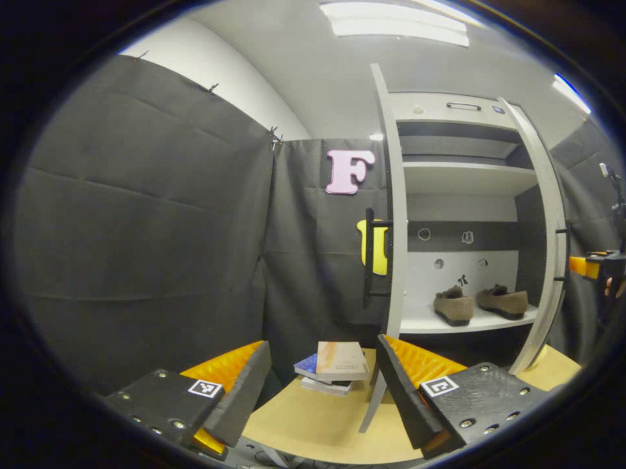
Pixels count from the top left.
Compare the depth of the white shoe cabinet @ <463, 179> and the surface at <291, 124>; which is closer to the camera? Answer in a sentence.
Comparing the white shoe cabinet @ <463, 179> and the surface at <291, 124>, the smaller distance from the camera belongs to the white shoe cabinet @ <463, 179>.
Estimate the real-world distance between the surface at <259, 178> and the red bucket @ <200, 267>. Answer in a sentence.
I'd need a view that shows the red bucket, and this one doesn't.
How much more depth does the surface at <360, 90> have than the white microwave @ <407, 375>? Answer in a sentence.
I can't answer that: there isn't a white microwave in the photo.
